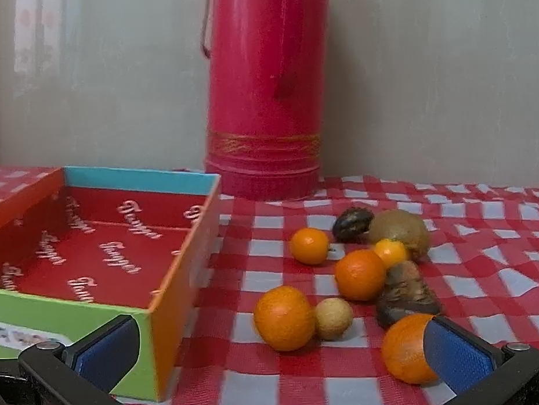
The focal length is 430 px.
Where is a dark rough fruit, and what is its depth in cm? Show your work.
Pixel: (352, 223)
Endpoints: (342, 242), (360, 207)
Size in the image = √((360 − 342)² + (242 − 207)²) = 39 px
Actual size ≈ 3.7 cm
Distance from the camera = focal length × actual size / size in the image = 430 × 3.7 / 39 = 40.8 cm
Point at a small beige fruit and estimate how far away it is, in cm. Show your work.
Pixel: (333, 312)
Endpoints: (333, 297), (336, 338)
Size in the image = √((336 − 333)² + (338 − 297)²) = 41 px
Actual size ≈ 2.6 cm
Distance from the camera = focal length × actual size / size in the image = 430 × 2.6 / 41 = 27.3 cm
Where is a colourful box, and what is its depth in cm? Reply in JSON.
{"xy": [84, 247], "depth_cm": 35.7}
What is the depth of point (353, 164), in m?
0.655
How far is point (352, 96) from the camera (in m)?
0.623
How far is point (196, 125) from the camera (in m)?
0.637
